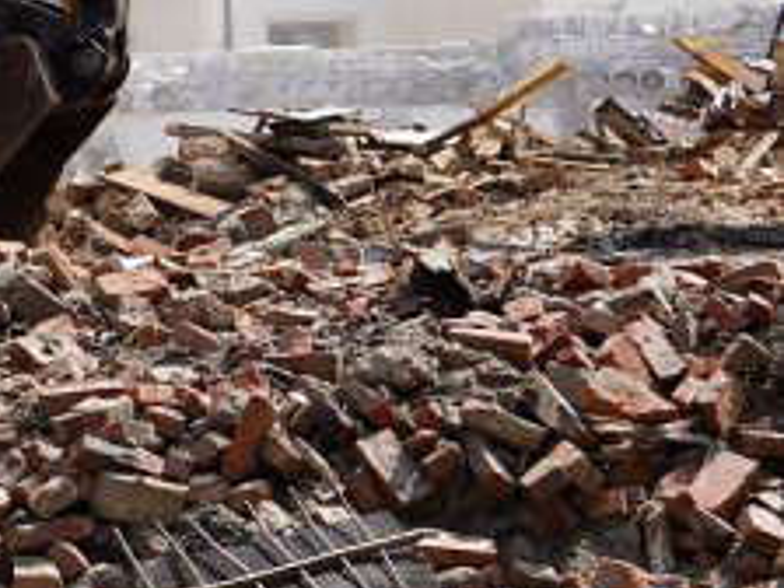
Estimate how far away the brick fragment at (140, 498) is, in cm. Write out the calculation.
Endpoints: (91, 495), (186, 505)
Physical span ≈ 23.5 cm
Span in pixels = √((186 - 91)² + (505 - 495)²) = 96 px
Focal length ≈ 3230 px
Depth = focal length · physical span / span in pixels = 3230 · 23.5 / 96 = 790.7 cm
